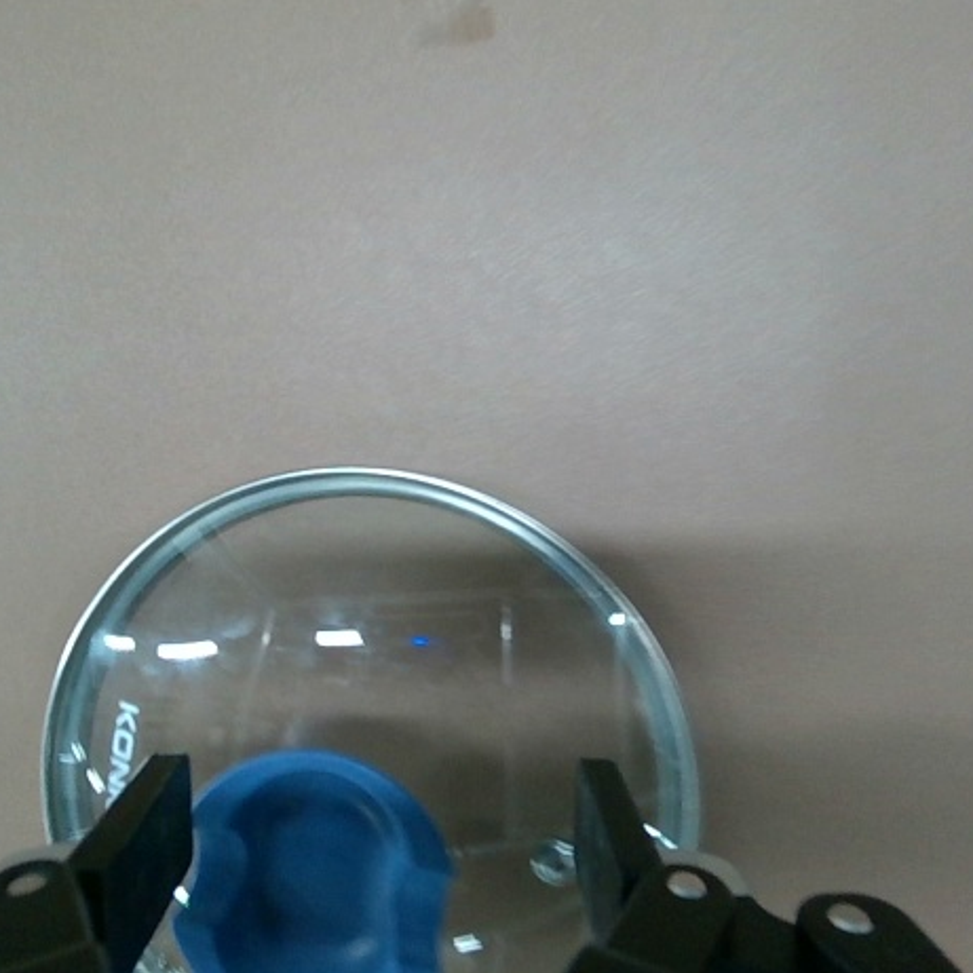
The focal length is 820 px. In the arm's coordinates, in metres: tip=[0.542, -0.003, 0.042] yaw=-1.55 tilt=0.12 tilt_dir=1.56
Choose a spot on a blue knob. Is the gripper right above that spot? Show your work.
Blue knob: at (315, 860)
Spot straight below the gripper: (390, 769)
Error right in the image ≈ -0.016 m
Error up in the image ≈ -0.019 m
Image right, in the arm's axes = (cos(yaw), sin(yaw)) = (cos(-1.55), sin(-1.55)) = (0.021, -1.000)
Image up, in the arm's axes = (-sin(yaw), cos(yaw)) = (1.000, 0.021)
Move = error right × image right + error up × image up = -0.016 × (0.021, -1.000) + (-0.019) × (1.000, 0.021) = (-0.019, 0.016) m
New position = tip + move = (0.542, -0.003) + (-0.019, 0.016) = (0.523, 0.013) m
Length of the move = √((-0.019)² + 0.016²) = 0.025 m
Lined up (within 0.02 m)? 0.025 ≥ 0.02, so no
